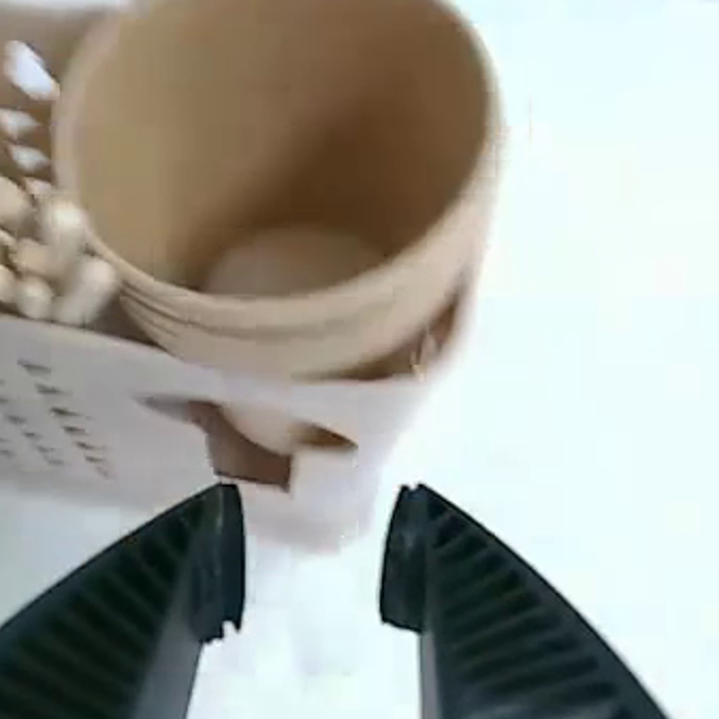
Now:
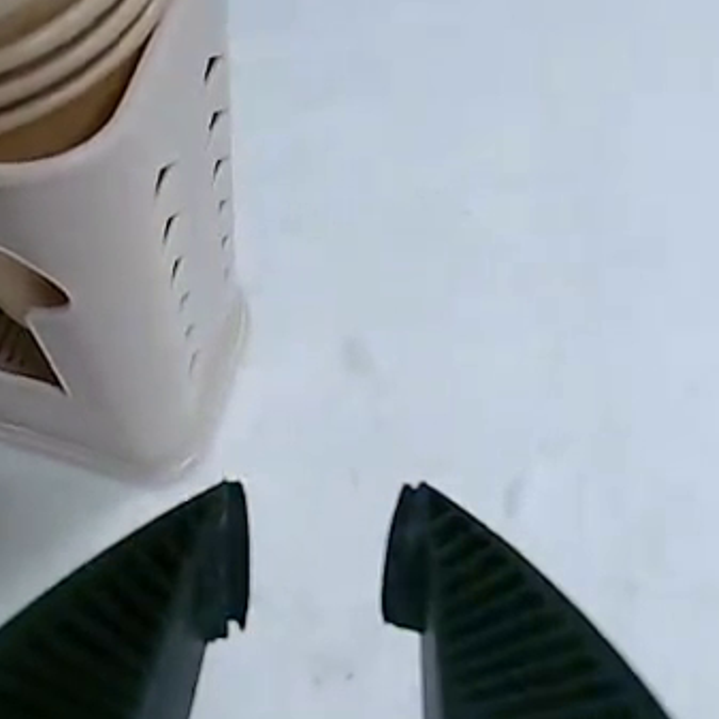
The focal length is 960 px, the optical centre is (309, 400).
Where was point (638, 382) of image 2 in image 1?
out of view
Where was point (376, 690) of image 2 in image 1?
out of view
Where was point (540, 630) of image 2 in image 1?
on the gripper
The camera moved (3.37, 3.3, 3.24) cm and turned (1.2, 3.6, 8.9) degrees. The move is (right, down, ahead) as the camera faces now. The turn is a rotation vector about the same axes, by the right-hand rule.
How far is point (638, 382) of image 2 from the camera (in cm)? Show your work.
Same point in image 1: out of view, so can't triangulate
Depth by eye ≈ 30.6 cm
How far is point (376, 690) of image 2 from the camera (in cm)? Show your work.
Same point in image 1: out of view, so can't triangulate
Depth by eye ≈ 26.7 cm
